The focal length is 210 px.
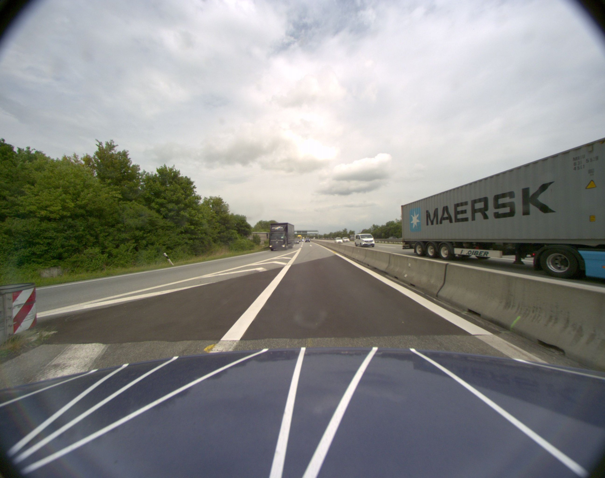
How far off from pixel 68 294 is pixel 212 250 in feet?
51.8

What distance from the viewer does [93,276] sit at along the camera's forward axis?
1125 cm

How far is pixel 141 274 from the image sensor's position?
39.9 ft

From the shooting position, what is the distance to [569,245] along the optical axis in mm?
6835

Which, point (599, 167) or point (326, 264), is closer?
point (599, 167)

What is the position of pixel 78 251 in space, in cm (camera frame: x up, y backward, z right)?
(-66, -1382, -1467)

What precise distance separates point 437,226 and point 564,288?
712 cm

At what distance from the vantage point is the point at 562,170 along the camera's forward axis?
7052mm

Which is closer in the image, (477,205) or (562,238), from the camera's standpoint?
(562,238)

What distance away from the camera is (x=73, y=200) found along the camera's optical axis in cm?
1367

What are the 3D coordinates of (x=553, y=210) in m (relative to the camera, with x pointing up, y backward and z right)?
(1.01, -7.07, 8.29)

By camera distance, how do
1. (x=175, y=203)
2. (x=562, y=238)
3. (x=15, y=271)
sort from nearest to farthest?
1. (x=562, y=238)
2. (x=15, y=271)
3. (x=175, y=203)

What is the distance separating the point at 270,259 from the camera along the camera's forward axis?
55.5 ft

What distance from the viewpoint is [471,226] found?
403 inches

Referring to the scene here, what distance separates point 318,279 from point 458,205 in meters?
8.64

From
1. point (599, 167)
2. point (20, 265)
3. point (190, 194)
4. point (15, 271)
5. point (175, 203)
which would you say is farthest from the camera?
point (175, 203)

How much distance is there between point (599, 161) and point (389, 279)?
634 cm

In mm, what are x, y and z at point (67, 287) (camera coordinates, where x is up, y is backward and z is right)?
(-2015, -9332, -10358)

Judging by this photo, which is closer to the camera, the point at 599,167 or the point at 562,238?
the point at 599,167

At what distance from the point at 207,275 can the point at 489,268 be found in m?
13.2

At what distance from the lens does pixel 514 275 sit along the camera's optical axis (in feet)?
25.8

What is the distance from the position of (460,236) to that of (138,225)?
21.7 m

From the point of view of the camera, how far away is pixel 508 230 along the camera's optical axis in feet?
27.6
